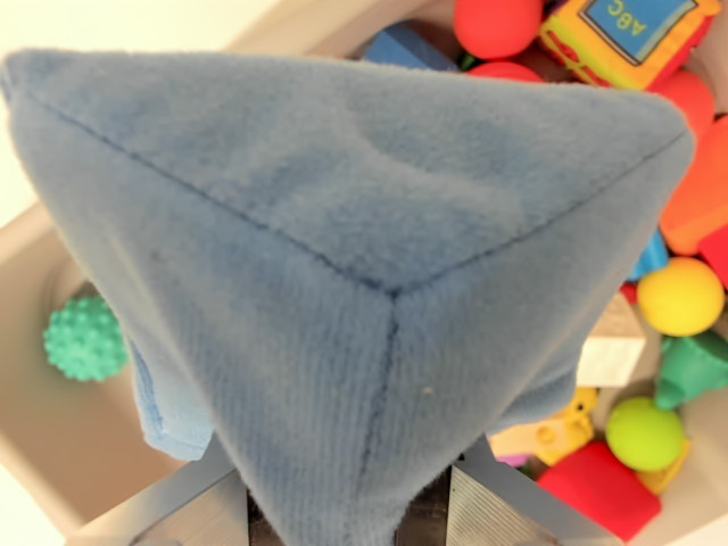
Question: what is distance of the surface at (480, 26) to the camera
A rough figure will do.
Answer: about 39 cm

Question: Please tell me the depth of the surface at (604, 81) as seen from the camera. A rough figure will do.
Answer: about 39 cm

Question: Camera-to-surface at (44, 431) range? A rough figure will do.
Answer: about 45 cm

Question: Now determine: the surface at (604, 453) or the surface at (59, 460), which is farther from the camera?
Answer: the surface at (604, 453)

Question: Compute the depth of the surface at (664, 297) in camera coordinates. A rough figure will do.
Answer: about 45 cm

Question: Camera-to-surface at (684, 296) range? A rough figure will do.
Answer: about 45 cm

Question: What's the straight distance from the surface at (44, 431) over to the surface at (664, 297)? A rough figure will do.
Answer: about 47 cm

